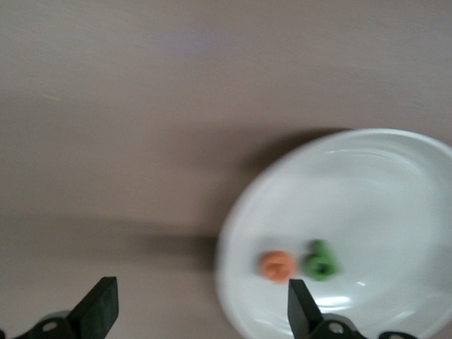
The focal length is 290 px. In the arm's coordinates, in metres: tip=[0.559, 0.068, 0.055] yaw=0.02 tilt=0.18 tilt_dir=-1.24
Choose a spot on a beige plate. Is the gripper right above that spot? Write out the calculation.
Beige plate: pixel (372, 224)
Spot straight below the gripper: (205, 236)
Error right in the picture ≈ 0.129 m
Error up in the picture ≈ 0.006 m
Picture right, in the arm's axes = (cos(yaw), sin(yaw)) = (cos(0.02), sin(0.02)) = (1.000, 0.020)
Picture up, in the arm's axes = (-sin(yaw), cos(yaw)) = (-0.020, 1.000)
Move = error right · picture right + error up · picture up = 0.129 · (1.000, 0.020) + 0.006 · (-0.020, 1.000) = (0.129, 0.009) m
New position = tip + move = (0.559, 0.068) + (0.129, 0.009) = (0.688, 0.077) m
Distance to move = √(0.129² + 0.009²) = 0.129 m
Lined up (within 0.02 m)? 0.129 ≥ 0.02, so no
